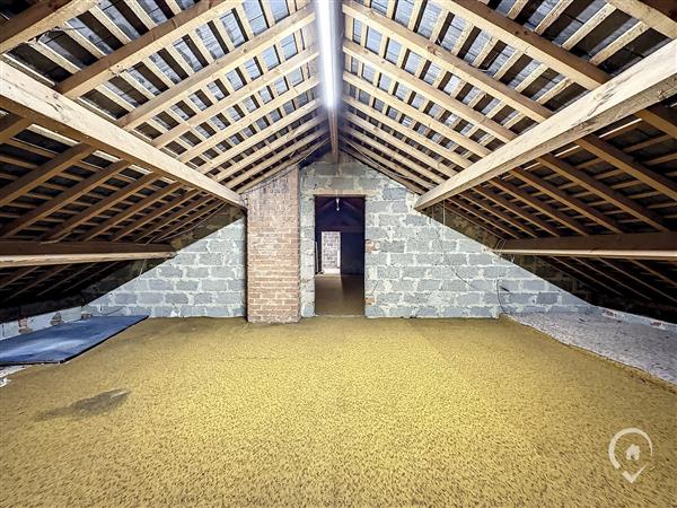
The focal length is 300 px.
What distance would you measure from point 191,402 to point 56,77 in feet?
7.28

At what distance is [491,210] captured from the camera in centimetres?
394

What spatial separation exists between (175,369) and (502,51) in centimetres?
365

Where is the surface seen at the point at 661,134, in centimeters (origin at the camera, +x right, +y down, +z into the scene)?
(188, -69, 177)

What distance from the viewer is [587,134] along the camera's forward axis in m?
1.85

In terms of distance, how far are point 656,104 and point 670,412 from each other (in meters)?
2.13

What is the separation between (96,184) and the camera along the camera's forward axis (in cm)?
240

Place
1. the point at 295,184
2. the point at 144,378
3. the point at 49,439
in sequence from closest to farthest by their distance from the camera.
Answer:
the point at 49,439 < the point at 144,378 < the point at 295,184

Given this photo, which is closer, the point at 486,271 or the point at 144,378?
the point at 144,378

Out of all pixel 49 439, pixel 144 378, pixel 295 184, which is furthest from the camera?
pixel 295 184

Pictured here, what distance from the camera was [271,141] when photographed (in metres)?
3.65

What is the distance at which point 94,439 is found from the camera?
189 centimetres

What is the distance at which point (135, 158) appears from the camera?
2.15 m

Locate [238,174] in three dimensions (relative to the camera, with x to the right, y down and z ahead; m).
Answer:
(-1.31, -1.04, 4.00)

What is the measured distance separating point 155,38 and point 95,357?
3.21 meters

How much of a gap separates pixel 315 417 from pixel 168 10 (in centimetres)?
259

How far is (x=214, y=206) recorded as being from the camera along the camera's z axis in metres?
4.46

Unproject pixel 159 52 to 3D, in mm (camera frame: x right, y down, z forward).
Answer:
(-1098, -1236, 1871)

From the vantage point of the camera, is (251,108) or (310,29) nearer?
(310,29)

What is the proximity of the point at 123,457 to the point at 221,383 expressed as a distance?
3.09 ft

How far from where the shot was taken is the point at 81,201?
2746 millimetres

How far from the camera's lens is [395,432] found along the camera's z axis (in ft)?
6.36

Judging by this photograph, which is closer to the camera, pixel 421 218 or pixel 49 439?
pixel 49 439
